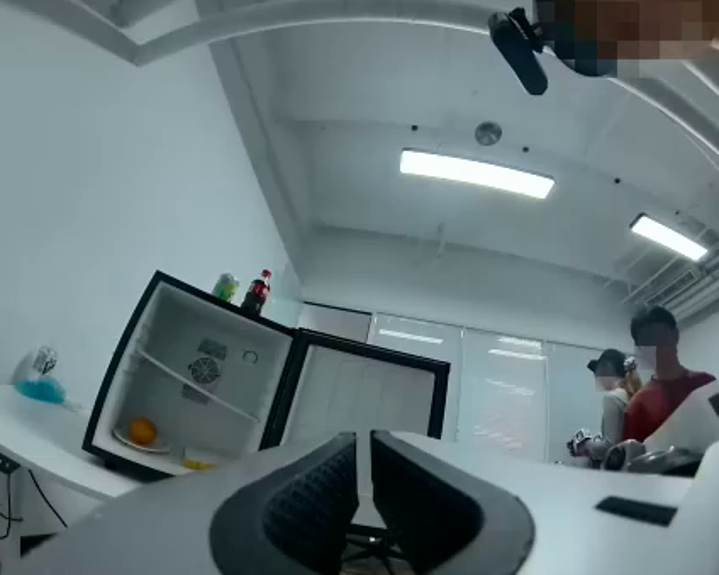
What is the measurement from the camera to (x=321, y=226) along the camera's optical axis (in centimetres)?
332.2

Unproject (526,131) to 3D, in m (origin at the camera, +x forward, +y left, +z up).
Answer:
(1.735, -1.380, 1.310)

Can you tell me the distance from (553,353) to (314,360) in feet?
10.57

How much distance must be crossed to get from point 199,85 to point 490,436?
146.33 inches

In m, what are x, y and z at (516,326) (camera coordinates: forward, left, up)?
(2.735, -1.859, -0.447)

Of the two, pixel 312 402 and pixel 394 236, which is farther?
pixel 394 236

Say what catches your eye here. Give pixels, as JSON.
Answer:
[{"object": "thin clear shelf", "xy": [199, 379]}]

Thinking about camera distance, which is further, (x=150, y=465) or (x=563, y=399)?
(x=563, y=399)

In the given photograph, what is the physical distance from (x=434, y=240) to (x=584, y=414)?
285.9 cm

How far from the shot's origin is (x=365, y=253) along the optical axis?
10.418ft

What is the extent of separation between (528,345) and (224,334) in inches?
123.73

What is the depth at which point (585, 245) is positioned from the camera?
2.52m

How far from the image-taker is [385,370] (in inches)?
24.14

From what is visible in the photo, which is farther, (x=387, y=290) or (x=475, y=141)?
(x=387, y=290)

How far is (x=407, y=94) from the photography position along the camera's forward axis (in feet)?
5.63

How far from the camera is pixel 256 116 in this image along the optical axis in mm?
1796

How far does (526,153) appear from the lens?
1.90m

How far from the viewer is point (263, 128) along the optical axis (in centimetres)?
192.7
